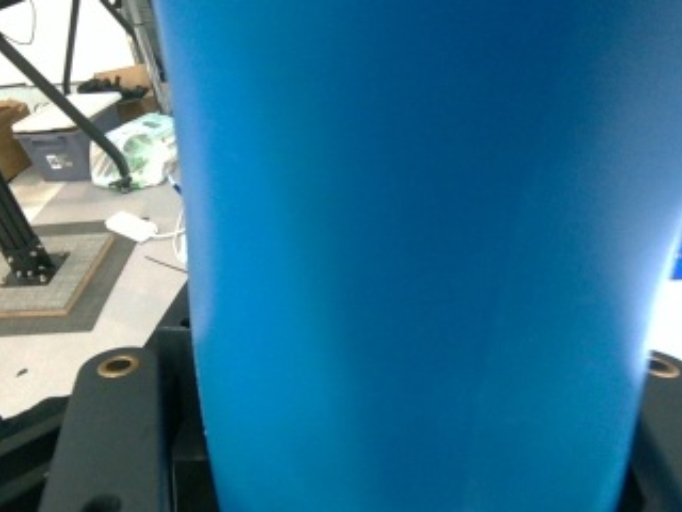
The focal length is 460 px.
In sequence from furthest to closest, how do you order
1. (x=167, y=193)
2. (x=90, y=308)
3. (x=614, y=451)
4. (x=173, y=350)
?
(x=167, y=193), (x=90, y=308), (x=173, y=350), (x=614, y=451)

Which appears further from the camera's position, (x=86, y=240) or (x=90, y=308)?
(x=86, y=240)

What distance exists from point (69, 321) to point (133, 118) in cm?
137.5

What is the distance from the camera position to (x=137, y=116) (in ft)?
7.797

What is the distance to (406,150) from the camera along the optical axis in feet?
0.142

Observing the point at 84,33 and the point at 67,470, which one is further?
the point at 84,33

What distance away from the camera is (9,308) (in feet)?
4.618

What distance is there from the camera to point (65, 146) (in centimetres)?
206.5

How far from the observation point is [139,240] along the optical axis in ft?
5.589

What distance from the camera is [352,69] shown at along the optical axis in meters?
0.041

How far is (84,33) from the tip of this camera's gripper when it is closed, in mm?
3305

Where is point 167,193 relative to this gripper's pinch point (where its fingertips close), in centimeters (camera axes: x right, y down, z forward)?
(-76.4, -28.2, 187.0)

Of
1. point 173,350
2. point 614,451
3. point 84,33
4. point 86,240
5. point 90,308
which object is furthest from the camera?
point 84,33

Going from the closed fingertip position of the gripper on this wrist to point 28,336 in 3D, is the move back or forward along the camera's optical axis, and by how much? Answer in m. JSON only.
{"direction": "forward", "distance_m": 1.205}

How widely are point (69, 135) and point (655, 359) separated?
2.398 metres

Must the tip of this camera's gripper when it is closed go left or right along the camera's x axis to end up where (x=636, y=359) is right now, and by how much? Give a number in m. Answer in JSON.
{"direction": "right", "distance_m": 0.035}

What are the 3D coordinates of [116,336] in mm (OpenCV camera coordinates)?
(-659, 234, 1314)

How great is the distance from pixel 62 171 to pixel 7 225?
89.0 cm

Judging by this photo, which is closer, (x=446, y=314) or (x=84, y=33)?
(x=446, y=314)

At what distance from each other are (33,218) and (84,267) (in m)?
0.534

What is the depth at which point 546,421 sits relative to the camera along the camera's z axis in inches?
2.23

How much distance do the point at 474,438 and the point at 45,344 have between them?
153.0 cm

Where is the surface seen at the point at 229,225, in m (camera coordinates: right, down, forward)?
(-0.013, -0.003, 0.051)

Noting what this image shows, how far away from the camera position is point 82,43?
2.717m

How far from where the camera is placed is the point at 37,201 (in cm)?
199.0

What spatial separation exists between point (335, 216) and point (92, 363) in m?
0.059

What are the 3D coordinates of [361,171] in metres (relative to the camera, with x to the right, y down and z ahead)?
(0.002, -0.008, 0.044)
